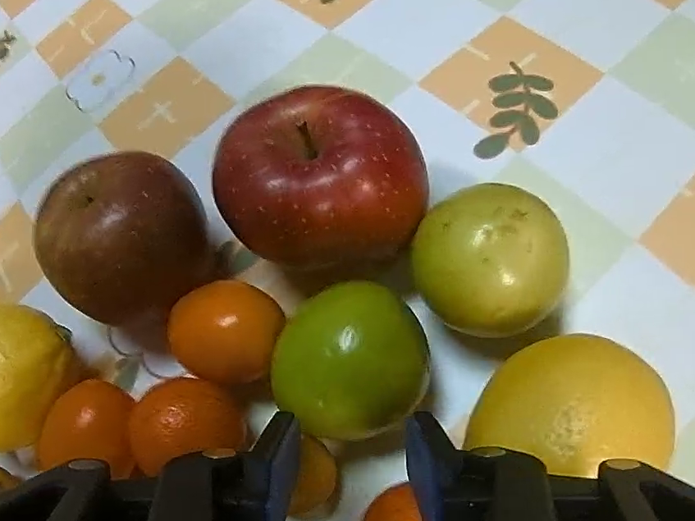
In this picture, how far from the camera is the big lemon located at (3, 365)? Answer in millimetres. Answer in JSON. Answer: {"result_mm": 189}
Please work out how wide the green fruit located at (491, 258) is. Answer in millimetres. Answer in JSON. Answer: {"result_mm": 46}
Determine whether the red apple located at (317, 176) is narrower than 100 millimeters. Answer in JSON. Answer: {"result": true}
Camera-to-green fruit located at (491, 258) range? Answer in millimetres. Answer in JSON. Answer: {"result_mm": 170}
